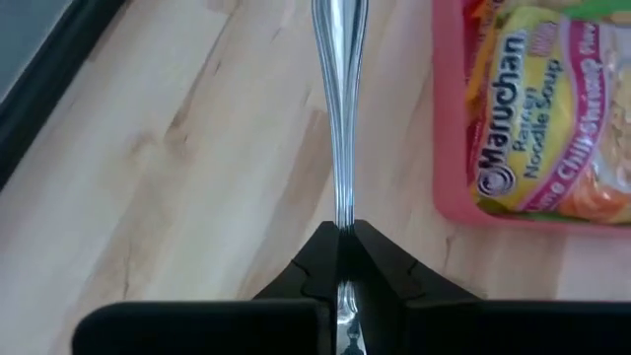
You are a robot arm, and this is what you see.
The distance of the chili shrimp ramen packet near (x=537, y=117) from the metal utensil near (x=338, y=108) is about 153 mm.
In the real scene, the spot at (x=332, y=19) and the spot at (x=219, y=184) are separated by 168 mm, point to point.
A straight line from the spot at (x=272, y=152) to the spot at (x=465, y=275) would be 164 mm long.
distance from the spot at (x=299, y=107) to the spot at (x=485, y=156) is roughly 138 mm
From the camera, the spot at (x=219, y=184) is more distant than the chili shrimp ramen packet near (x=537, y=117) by 49 mm.
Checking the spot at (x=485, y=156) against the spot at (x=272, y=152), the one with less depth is the spot at (x=485, y=156).
